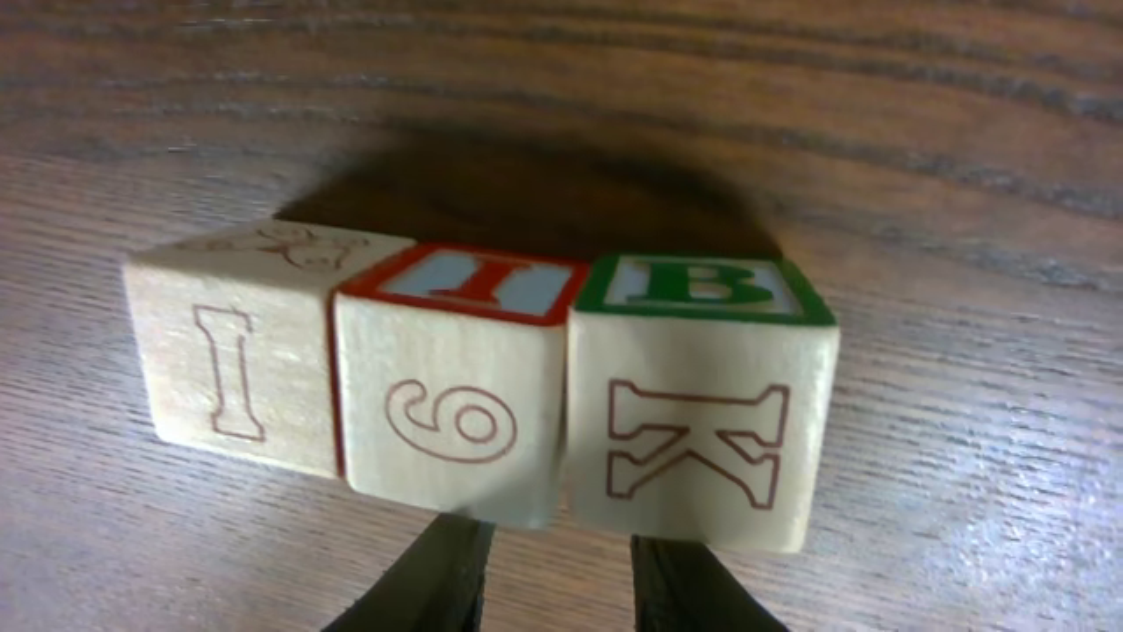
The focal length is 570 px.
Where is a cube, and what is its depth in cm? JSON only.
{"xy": [704, 332], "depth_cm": 6.3}
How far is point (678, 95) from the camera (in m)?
0.083
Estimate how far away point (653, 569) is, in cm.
7.7
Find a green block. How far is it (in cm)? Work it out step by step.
Pixel: (711, 288)
Edges: (588, 281), (817, 294)
Span in pixels = sqrt((817 - 588)^2 + (294 - 281)^2) = 229 px
Real span: about 2.9 cm
Distance from the camera = focal length * real span / span in pixels = 570 * 2.9 / 229 = 7.2 cm
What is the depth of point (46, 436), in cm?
13.6
